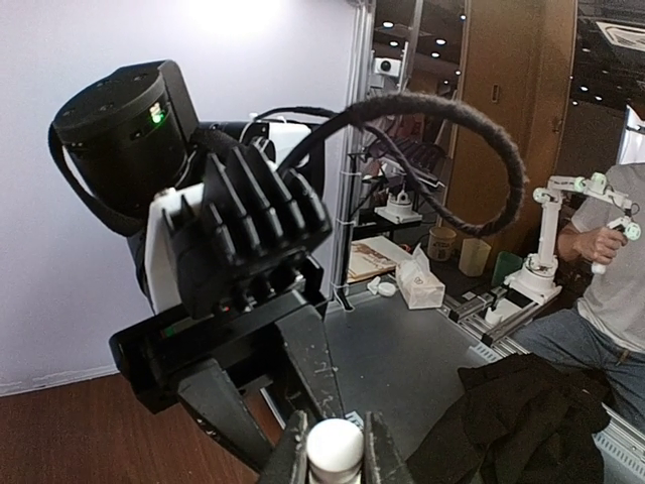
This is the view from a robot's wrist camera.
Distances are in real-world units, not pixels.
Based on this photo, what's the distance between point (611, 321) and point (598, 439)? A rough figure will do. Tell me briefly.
Around 16 in, point to point.
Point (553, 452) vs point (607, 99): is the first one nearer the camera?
yes
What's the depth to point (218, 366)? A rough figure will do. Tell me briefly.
Close to 4 in.
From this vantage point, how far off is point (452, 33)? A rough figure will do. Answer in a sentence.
The depth is 119 in.
